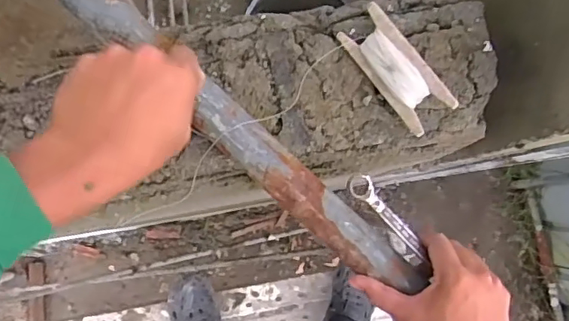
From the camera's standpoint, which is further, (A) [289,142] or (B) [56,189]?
(A) [289,142]

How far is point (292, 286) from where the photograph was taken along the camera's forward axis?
1.407 meters

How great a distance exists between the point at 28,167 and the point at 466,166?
1431 millimetres

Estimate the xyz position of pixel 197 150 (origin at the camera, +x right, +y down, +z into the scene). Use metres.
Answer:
(-0.095, -0.011, 0.599)

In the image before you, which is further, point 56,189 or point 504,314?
point 504,314

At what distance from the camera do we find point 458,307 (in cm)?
51.7

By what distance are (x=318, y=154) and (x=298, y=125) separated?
0.039m

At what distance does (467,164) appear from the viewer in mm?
1583

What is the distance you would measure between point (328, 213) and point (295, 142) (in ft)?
0.313

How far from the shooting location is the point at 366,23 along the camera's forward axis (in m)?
0.620

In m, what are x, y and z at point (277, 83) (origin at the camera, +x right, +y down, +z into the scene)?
(-0.008, -0.087, 0.614)

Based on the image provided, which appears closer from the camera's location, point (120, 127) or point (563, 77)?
point (120, 127)

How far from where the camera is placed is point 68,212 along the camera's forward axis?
36.1 centimetres

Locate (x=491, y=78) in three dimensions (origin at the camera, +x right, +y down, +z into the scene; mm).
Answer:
(238, -94, 623)

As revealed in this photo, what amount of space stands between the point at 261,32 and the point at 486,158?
1.060 meters

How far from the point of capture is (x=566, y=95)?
599 millimetres

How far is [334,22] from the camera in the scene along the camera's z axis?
0.635 m

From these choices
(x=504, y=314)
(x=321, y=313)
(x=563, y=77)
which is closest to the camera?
(x=504, y=314)

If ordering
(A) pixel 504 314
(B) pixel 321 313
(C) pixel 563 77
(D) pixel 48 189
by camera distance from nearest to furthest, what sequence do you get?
1. (D) pixel 48 189
2. (A) pixel 504 314
3. (C) pixel 563 77
4. (B) pixel 321 313

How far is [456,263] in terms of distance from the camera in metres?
0.530

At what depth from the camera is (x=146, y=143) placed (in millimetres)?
382

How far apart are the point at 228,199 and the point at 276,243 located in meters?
0.357

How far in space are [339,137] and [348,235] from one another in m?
0.119
